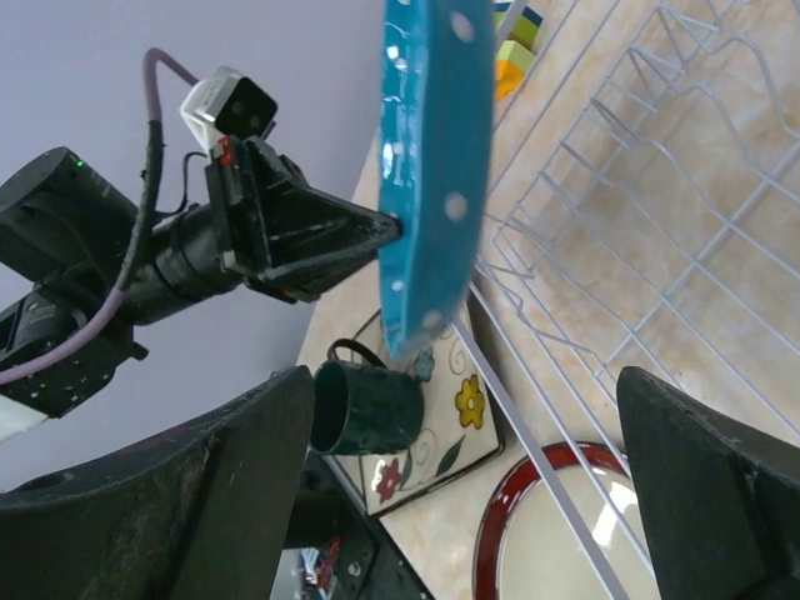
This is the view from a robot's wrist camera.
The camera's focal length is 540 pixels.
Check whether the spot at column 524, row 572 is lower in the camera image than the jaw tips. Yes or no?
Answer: Yes.
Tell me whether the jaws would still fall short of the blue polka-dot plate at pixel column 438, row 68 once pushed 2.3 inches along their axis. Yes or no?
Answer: Yes.
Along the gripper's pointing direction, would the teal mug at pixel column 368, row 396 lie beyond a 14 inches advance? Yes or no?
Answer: No.
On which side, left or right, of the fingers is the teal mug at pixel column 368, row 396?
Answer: left
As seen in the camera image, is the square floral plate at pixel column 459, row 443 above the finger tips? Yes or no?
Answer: No.
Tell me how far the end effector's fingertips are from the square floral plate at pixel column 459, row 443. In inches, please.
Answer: 13.5
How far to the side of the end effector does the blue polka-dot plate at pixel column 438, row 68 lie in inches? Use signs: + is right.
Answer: -0.3
